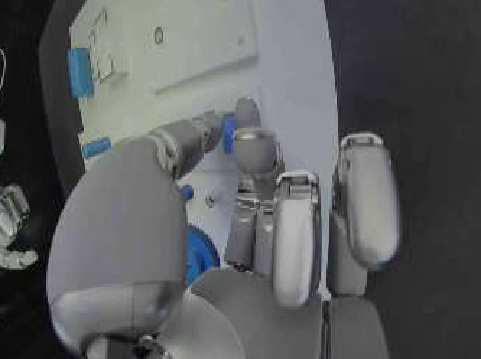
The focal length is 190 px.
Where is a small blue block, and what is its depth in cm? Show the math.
Position in the image: (78, 56)
Edges: (77, 47), (83, 96)
Size in the image = √((83 − 77)² + (96 − 47)²) = 49 px
Physical size ≈ 6.3 cm
Depth = focal length × physical size ÷ size in the image = 190 × 6.3 ÷ 49 = 24.4 cm
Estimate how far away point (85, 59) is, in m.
0.244
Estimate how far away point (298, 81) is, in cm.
12.8
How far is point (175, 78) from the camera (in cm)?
17.1
